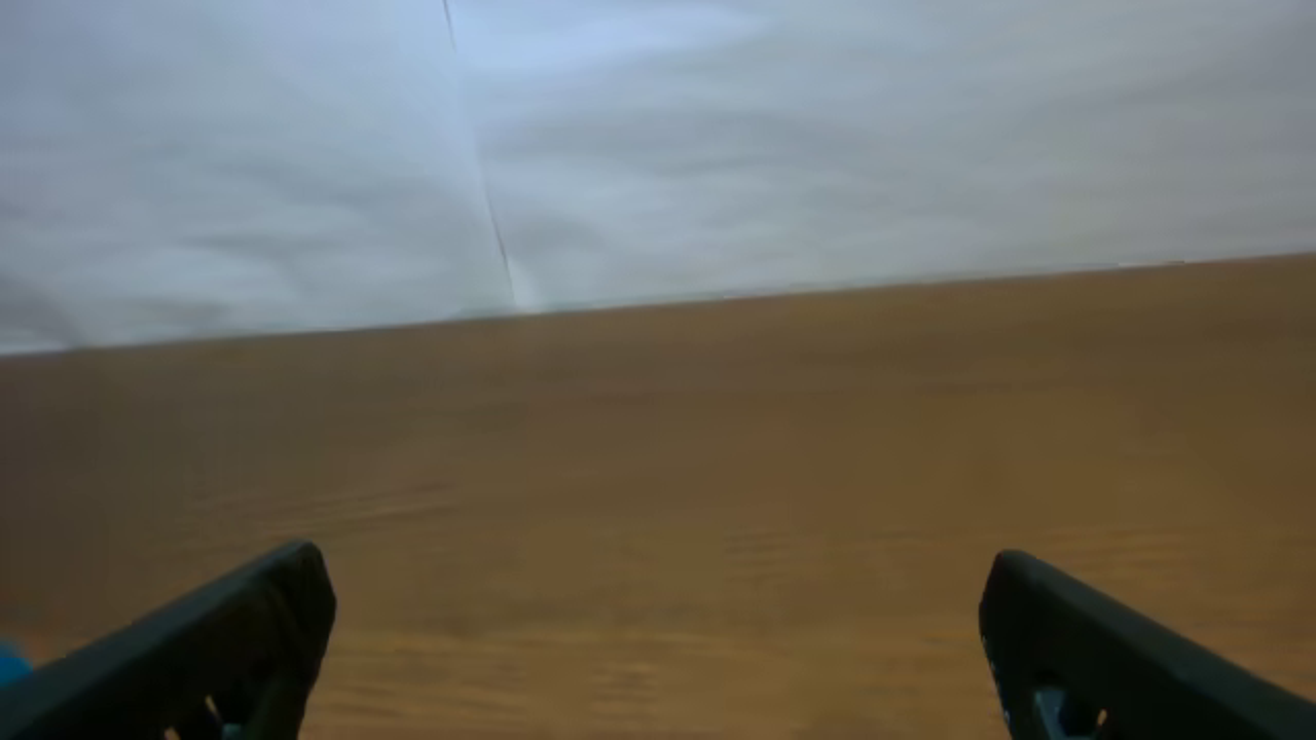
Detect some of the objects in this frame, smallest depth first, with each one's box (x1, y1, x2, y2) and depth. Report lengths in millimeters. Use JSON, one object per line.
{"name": "white sheet", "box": [452, 0, 1316, 308], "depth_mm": 598}
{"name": "white sheet", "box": [0, 0, 510, 351], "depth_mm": 650}

